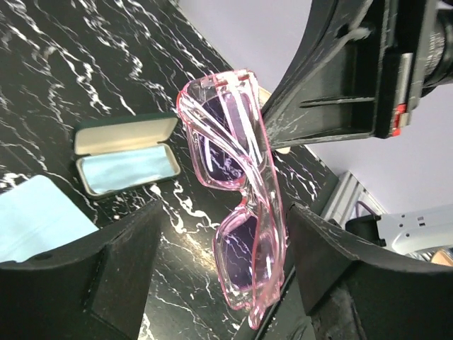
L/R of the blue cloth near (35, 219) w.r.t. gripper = left
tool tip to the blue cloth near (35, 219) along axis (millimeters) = 104
